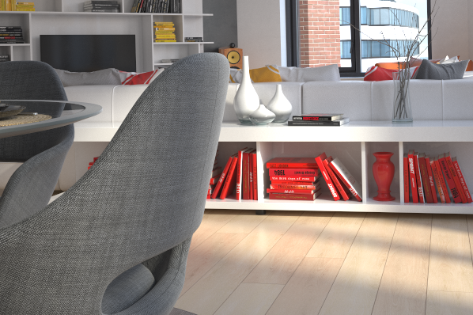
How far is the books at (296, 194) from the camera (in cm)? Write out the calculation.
Edges: (267, 193), (319, 194)
Physical size ≈ 29.9 cm
Size in the image = sqrt((319 - 267)^2 + (194 - 193)^2) = 52 px
Focal length ≈ 700 px
Distance from the camera = focal length * physical size / size in the image = 700 * 29.9 / 52 = 402.5 cm
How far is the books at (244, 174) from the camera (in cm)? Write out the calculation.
Edges: (242, 150), (241, 199)
Physical size ≈ 28.2 cm
Size in the image = sqrt((242 - 241)^2 + (199 - 150)^2) = 49 px
Distance from the camera = focal length * physical size / size in the image = 700 * 28.2 / 49 = 402.9 cm
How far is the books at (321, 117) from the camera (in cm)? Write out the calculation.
Edges: (291, 117), (343, 117)
Physical size ≈ 29.6 cm
Size in the image = 343 - 291 = 52 px
Distance from the camera = focal length * physical size / size in the image = 700 * 29.6 / 52 = 398.5 cm
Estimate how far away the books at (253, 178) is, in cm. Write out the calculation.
Edges: (252, 150), (253, 199)
Physical size ≈ 28.4 cm
Size in the image = sqrt((253 - 252)^2 + (199 - 150)^2) = 49 px
Distance from the camera = focal length * physical size / size in the image = 700 * 28.4 / 49 = 405.7 cm
